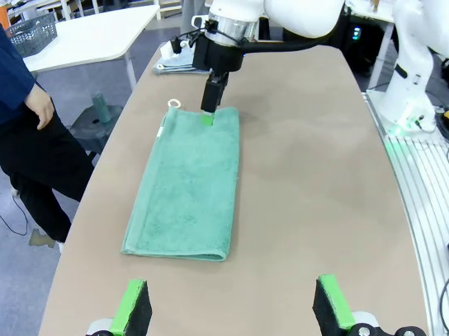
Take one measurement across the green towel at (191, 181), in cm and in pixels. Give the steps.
Physical span: about 17.1 cm
Edges: (143, 177), (235, 186)
Span in pixels = sqrt((235 - 143)^2 + (186 - 177)^2) = 92 px
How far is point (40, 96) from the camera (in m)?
0.660
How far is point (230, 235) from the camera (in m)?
0.469
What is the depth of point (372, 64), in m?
2.142
